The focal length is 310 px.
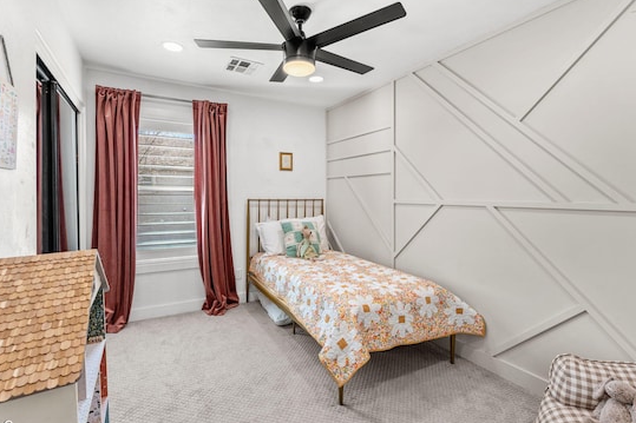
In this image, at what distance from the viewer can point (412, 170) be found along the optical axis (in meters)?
3.08

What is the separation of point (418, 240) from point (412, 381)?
4.03 feet

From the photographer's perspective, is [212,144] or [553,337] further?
[212,144]

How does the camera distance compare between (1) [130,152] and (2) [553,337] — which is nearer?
(2) [553,337]

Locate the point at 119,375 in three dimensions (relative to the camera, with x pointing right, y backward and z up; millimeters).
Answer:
(-1509, -2325, -1237)

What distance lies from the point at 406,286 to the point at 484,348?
79 centimetres

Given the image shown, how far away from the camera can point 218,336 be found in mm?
2993

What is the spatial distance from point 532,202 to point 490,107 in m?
0.78

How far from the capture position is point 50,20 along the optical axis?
5.77 ft

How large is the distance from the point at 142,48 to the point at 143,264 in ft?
7.16

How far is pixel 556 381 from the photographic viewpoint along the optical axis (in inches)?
73.8

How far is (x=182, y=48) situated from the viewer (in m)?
2.59

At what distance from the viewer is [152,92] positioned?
3.28 m

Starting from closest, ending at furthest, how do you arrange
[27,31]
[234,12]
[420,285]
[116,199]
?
[27,31]
[234,12]
[420,285]
[116,199]

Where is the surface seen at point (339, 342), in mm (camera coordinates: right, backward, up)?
(133, -2066, -853)

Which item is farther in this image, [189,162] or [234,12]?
[189,162]

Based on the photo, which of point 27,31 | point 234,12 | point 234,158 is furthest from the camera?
point 234,158

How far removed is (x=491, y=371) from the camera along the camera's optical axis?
2.50 m

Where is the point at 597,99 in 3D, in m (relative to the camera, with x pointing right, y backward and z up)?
(1.69, -1.90, 0.69)

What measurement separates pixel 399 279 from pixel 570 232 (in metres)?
1.21

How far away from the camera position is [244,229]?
3898 millimetres

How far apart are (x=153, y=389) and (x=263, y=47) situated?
2475 mm

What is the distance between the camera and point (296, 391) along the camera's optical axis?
2200mm
